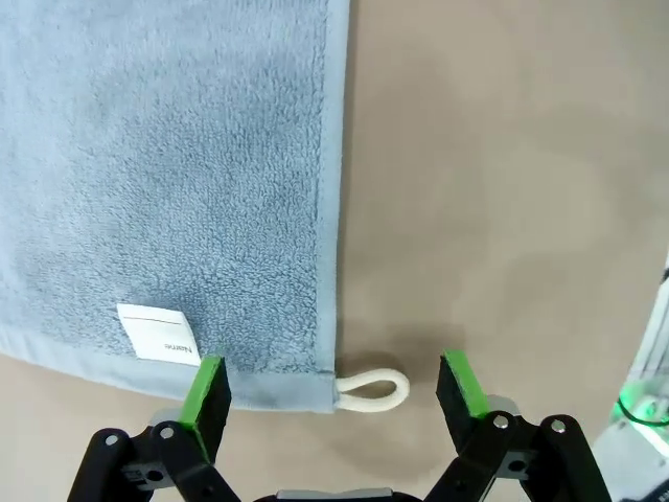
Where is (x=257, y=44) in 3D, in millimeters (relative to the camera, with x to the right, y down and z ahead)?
(-26, -75, 117)

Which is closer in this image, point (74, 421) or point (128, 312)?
point (128, 312)

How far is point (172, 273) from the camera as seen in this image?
0.14m

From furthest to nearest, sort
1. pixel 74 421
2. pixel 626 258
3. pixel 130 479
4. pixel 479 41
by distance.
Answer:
pixel 74 421 > pixel 626 258 > pixel 479 41 > pixel 130 479

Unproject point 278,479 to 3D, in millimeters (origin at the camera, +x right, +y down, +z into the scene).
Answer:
(-29, 115, 174)

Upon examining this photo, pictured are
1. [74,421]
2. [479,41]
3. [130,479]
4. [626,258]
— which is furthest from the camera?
[74,421]

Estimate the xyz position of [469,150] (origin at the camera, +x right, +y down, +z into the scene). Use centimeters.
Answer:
(4.9, -3.9, 12.8)

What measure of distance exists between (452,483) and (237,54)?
0.15 metres

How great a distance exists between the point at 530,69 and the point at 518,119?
2.1cm

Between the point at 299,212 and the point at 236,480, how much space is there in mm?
146

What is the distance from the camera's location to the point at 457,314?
0.15 meters

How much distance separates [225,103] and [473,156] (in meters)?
0.09

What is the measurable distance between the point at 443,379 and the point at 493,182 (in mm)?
78

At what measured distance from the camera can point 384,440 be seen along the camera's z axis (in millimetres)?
165

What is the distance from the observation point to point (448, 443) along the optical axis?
0.17 meters

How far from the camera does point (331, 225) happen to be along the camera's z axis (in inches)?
5.34

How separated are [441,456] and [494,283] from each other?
0.309ft

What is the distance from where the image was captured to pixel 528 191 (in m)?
0.13

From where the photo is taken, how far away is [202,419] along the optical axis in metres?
0.11

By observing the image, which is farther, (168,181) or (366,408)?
(366,408)

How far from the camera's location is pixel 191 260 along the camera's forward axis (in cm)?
13.9

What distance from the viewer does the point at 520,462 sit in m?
0.10
